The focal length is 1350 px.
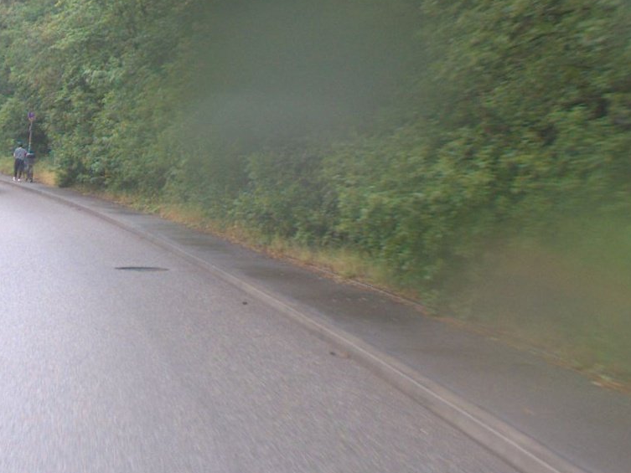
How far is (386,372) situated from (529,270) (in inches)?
117

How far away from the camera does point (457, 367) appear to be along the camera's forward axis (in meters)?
10.1

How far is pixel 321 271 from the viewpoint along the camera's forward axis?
1883cm

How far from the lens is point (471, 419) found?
8.33 metres

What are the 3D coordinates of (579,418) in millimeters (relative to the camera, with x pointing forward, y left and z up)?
(8132, -1511, -998)

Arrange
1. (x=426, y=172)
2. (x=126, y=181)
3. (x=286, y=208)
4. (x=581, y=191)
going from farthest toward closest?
1. (x=126, y=181)
2. (x=286, y=208)
3. (x=426, y=172)
4. (x=581, y=191)

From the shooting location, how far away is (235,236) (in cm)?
2565

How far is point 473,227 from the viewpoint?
13316mm

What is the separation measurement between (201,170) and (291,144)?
8.95 meters

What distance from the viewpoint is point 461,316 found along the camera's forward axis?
43.7 ft

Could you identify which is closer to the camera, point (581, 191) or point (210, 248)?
point (581, 191)

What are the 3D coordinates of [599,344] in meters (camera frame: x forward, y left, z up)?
(10.34, -2.08, -0.75)

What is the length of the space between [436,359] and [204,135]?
1739cm

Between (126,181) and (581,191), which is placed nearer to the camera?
(581,191)

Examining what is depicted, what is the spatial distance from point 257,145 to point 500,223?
15.0 meters

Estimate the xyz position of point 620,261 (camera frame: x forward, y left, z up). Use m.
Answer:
(11.65, -2.51, -0.19)

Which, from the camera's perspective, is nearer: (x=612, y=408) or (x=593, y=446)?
(x=593, y=446)

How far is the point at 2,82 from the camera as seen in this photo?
7387 centimetres

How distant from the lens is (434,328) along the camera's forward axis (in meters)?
12.6

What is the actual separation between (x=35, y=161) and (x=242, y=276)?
1530 inches

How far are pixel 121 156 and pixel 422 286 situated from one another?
2241cm

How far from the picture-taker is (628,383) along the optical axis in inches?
371

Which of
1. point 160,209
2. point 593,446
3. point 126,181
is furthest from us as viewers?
point 126,181
